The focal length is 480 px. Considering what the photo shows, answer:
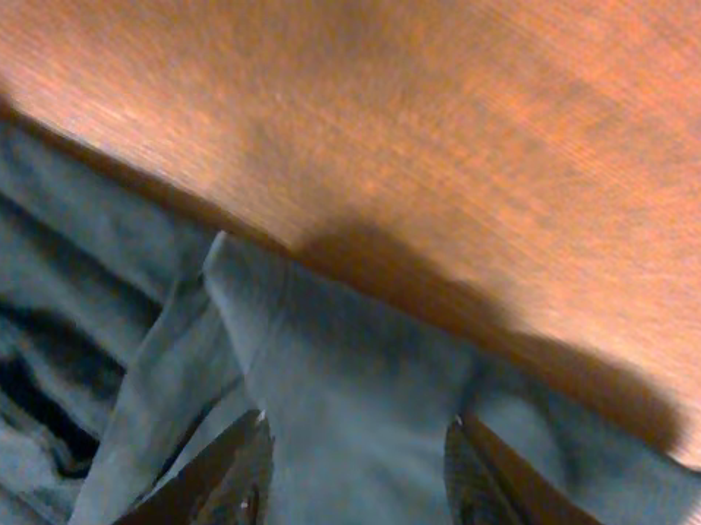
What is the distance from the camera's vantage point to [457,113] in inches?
7.06

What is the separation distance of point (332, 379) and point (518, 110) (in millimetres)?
125

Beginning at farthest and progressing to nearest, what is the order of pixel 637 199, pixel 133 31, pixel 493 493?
pixel 133 31
pixel 637 199
pixel 493 493

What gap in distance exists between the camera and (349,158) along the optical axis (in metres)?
0.186

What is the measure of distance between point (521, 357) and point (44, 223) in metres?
0.208

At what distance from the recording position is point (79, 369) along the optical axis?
209mm

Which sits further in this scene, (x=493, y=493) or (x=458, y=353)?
(x=458, y=353)

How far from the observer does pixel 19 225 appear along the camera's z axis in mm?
206

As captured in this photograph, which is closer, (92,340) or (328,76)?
(328,76)

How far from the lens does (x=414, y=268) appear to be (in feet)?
0.613

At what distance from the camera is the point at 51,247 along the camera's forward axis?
20.5 cm

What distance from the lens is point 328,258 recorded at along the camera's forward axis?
0.627 feet

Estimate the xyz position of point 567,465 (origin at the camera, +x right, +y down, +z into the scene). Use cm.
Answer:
(8.2, 7.7, 17.7)

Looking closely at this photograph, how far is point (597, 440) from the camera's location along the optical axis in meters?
0.175

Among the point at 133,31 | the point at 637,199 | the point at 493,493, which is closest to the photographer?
the point at 493,493

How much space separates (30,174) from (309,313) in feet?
0.441

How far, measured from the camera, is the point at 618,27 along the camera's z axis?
16.9cm

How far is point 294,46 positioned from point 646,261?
0.157 metres

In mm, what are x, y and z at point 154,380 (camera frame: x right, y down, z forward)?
(-81, 49, 198)

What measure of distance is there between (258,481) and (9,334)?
7.11 inches

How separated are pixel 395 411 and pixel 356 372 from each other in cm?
2.2

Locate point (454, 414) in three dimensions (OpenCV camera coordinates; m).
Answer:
(0.040, 0.059, 0.183)
